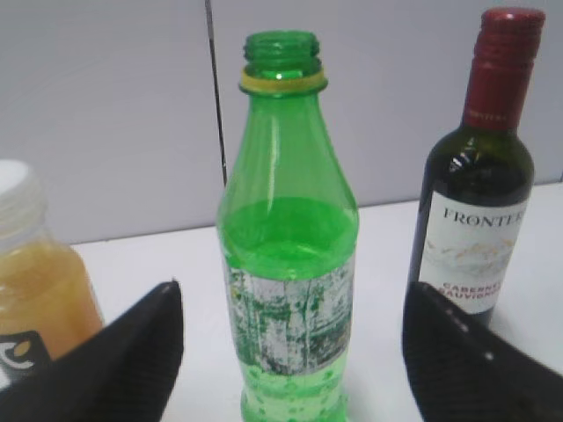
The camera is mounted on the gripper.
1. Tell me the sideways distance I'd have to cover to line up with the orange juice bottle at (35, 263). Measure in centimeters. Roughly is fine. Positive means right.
-12
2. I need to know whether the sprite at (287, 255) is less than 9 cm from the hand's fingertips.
Yes
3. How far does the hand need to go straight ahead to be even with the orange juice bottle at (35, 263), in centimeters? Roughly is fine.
7
